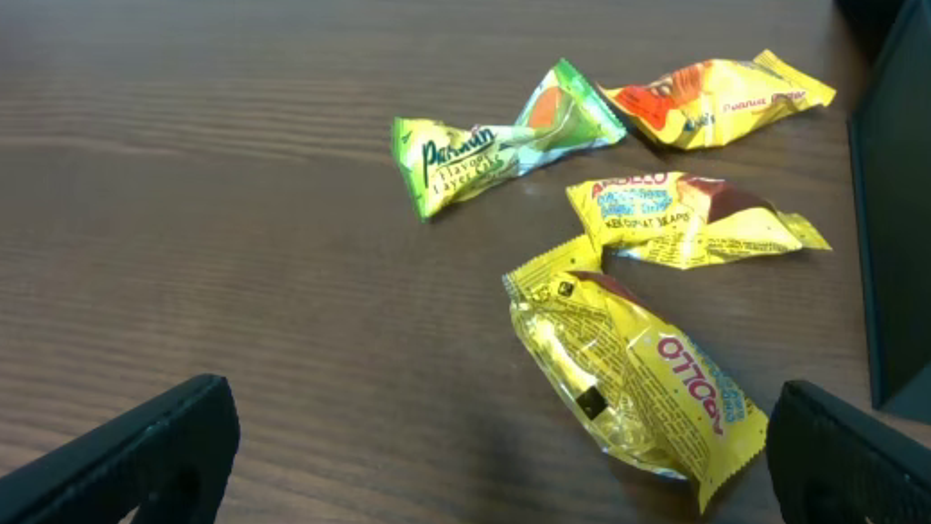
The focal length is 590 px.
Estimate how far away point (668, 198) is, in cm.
26.8
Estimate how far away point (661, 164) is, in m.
0.322
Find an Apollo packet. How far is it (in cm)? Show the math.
Pixel: (682, 221)
Endpoints: (694, 177), (703, 264)
Size in pixels = √((703 − 694)² + (264 − 177)²) = 87 px
Real size ≈ 4.1 cm
Depth = focal length × real size ÷ size in pixels = 590 × 4.1 ÷ 87 = 27.8 cm
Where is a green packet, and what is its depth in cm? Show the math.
Pixel: (454, 160)
Endpoints: (402, 172), (595, 94)
Size in pixels = √((595 − 402)² + (172 − 94)²) = 208 px
Real size ≈ 11.2 cm
Depth = focal length × real size ÷ size in pixels = 590 × 11.2 ÷ 208 = 31.8 cm
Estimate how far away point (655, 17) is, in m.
0.429
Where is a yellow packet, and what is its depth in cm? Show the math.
Pixel: (659, 406)
Endpoints: (521, 268), (729, 476)
Size in pixels = √((729 − 521)² + (476 − 268)²) = 294 px
Real size ≈ 10.4 cm
Depth = focal length × real size ÷ size in pixels = 590 × 10.4 ÷ 294 = 20.9 cm
